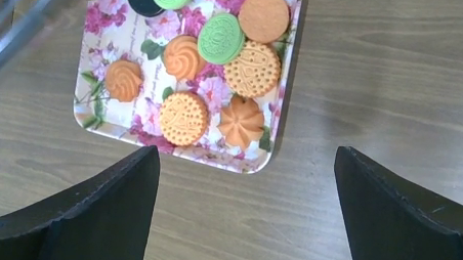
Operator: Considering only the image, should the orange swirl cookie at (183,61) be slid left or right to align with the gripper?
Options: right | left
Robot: right
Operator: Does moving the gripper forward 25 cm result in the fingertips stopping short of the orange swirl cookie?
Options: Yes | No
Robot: No
